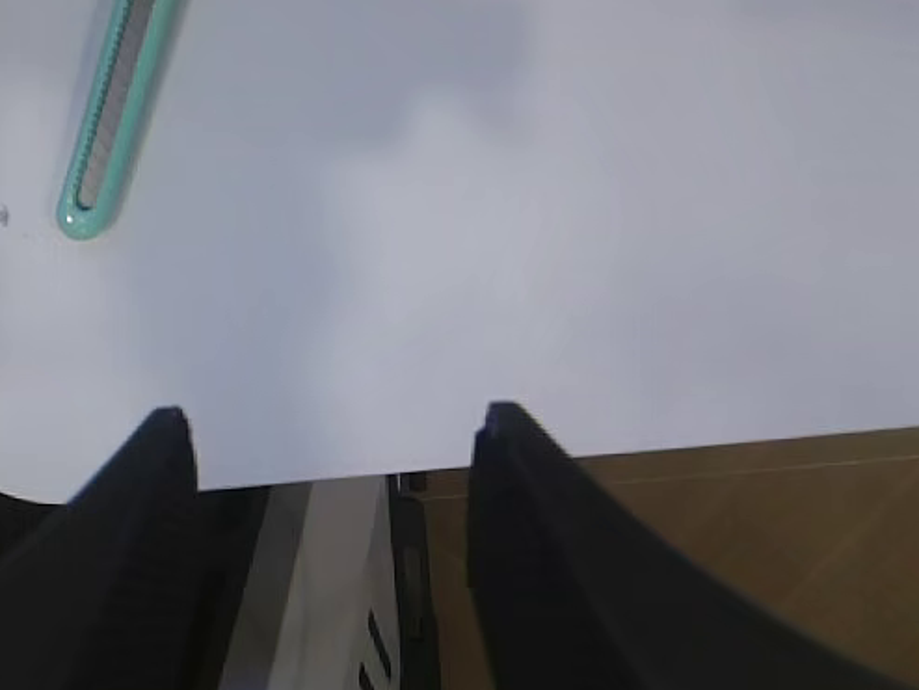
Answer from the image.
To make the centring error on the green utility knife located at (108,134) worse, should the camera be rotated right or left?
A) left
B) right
B
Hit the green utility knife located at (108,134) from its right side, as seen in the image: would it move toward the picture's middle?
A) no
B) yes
A
